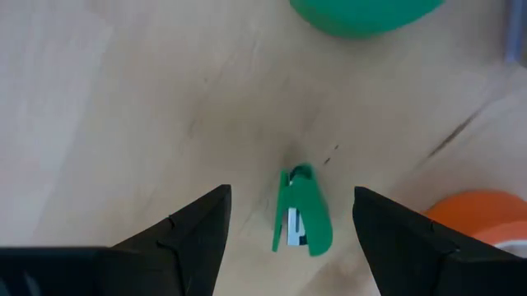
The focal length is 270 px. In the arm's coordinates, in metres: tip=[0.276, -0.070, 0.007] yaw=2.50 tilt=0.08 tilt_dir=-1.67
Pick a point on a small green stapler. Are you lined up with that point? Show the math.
Small green stapler: at (300, 222)
Going straight down, the gripper lands at: (290, 195)
Error right in the image ~ 0.006 m
Error up in the image ~ -0.014 m
Image right, in the arm's axes = (cos(yaw), sin(yaw)) = (cos(2.50), sin(2.50)) = (-0.801, 0.598)
Image up, in the arm's axes = (-sin(yaw), cos(yaw)) = (-0.598, -0.801)
Move = error right * image right + error up * image up = 0.006 * (-0.801, 0.598) + (-0.014) * (-0.598, -0.801) = (0.004, 0.015) m
Target = tip + move = (0.276, -0.070) + (0.004, 0.015) = (0.280, -0.055) m
Distance to move = sqrt(0.004**2 + 0.015**2) = 0.016 m
Lined up (within 0.02 m)? 0.016 < 0.02, so yes
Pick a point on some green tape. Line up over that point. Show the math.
Green tape: at (361, 12)
Going straight down, the gripper lands at: (290, 195)
Error right in the image ~ 0.020 m
Error up in the image ~ 0.067 m
Image right, in the arm's axes = (cos(yaw), sin(yaw)) = (cos(2.50), sin(2.50)) = (-0.801, 0.598)
Image up, in the arm's axes = (-sin(yaw), cos(yaw)) = (-0.598, -0.801)
Move = error right * image right + error up * image up = 0.020 * (-0.801, 0.598) + 0.067 * (-0.598, -0.801) = (-0.056, -0.042) m
Target = tip + move = (0.276, -0.070) + (-0.056, -0.042) = (0.220, -0.112) m
Distance to move = sqrt((-0.056)**2 + (-0.042)**2) = 0.070 m
Lined up before moving (within 0.02 m)? 0.070 >= 0.02, so no
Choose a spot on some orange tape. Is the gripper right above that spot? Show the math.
Orange tape: at (486, 218)
Going straight down, the gripper lands at: (290, 195)
Error right in the image ~ 0.078 m
Error up in the image ~ -0.006 m
Image right, in the arm's axes = (cos(yaw), sin(yaw)) = (cos(2.50), sin(2.50)) = (-0.801, 0.598)
Image up, in the arm's axes = (-sin(yaw), cos(yaw)) = (-0.598, -0.801)
Move = error right * image right + error up * image up = 0.078 * (-0.801, 0.598) + (-0.006) * (-0.598, -0.801) = (-0.059, 0.051) m
Target = tip + move = (0.276, -0.070) + (-0.059, 0.051) = (0.217, -0.019) m
Distance to move = sqrt((-0.059)**2 + 0.051**2) = 0.078 m
Lined up (within 0.02 m)? 0.078 >= 0.02, so no
